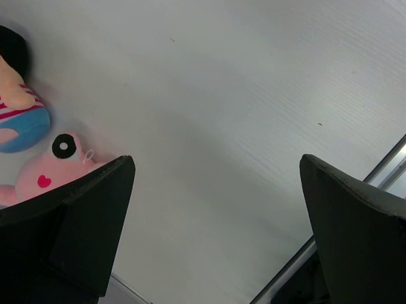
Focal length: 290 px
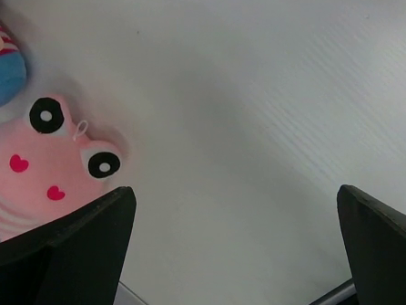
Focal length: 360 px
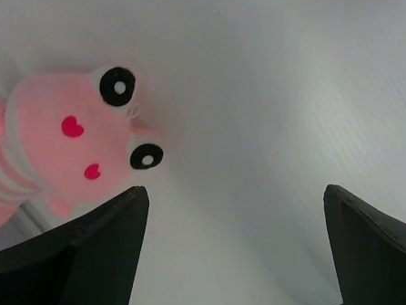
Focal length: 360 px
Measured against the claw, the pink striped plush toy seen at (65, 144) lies left.
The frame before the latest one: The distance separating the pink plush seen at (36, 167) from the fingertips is 8.9 inches.
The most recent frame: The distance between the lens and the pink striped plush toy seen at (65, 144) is 10.1 inches.
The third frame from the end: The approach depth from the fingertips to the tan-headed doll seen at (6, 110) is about 5.9 inches.
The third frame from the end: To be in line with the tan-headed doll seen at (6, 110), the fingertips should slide 9.9 inches to the left.
